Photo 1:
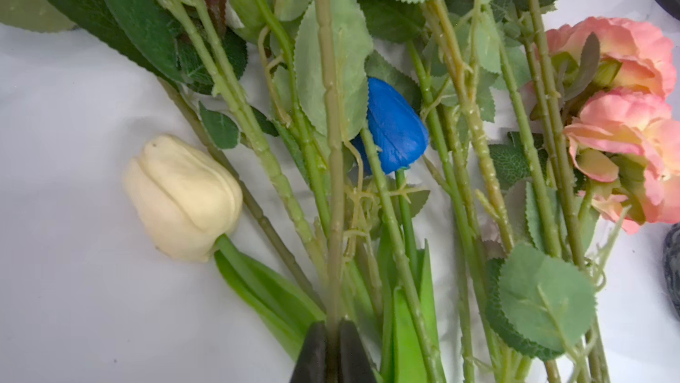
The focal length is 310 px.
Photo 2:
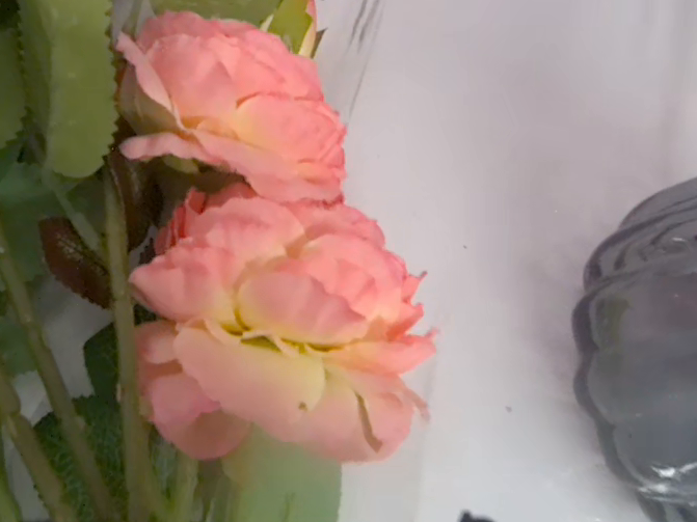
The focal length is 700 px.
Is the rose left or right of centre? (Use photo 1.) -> right
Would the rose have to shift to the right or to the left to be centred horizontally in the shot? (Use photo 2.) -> right
